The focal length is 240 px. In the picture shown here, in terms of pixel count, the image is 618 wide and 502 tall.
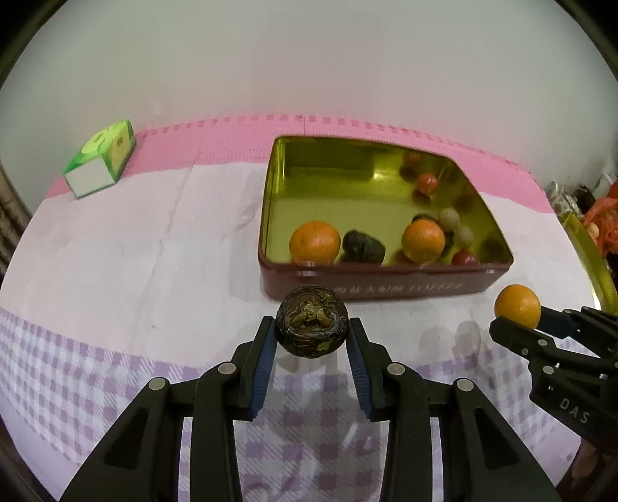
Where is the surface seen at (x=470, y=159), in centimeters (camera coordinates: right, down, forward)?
(32.0, -20.3, 36.2)

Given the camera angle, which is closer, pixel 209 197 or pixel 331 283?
pixel 331 283

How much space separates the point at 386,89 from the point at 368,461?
0.500 meters

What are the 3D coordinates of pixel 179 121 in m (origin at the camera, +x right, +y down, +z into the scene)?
(-0.249, -0.269, 0.351)

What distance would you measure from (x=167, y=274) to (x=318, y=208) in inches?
6.49

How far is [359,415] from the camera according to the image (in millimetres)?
141

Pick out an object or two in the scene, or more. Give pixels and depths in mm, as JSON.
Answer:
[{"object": "dark fruit", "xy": [312, 322], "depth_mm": 108}]

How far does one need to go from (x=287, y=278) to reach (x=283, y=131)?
286mm

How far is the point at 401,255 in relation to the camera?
0.221 metres

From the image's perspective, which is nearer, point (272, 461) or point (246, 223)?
point (272, 461)

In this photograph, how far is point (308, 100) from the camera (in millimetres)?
348

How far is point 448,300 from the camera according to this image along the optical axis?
19.7 centimetres

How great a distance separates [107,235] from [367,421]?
0.326m

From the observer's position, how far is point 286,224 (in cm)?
23.1

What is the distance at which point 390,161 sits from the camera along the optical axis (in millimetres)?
273

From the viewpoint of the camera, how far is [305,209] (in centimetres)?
24.4

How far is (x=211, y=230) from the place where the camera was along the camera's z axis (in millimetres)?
221
